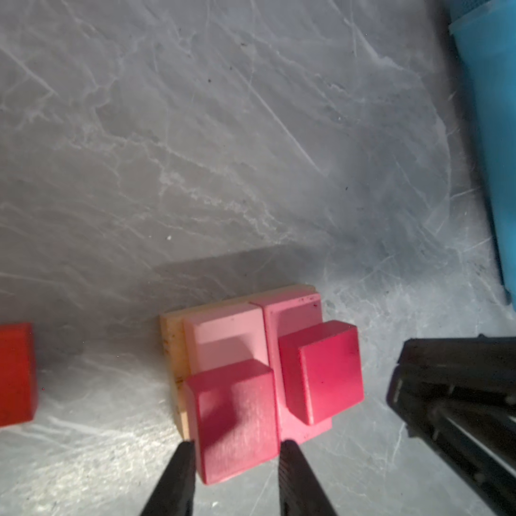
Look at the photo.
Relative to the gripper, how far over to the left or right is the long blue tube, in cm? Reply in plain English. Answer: I need to move sideways to line up with the long blue tube, and the move is 15.3 centimetres right.
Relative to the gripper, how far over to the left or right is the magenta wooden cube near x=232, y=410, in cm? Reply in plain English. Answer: I need to move sideways to line up with the magenta wooden cube near x=232, y=410, and the move is 0.1 centimetres left.
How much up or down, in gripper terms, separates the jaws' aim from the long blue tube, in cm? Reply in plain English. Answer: The gripper's vertical error to the long blue tube, expressed in its own frame, is 12.6 centimetres up.
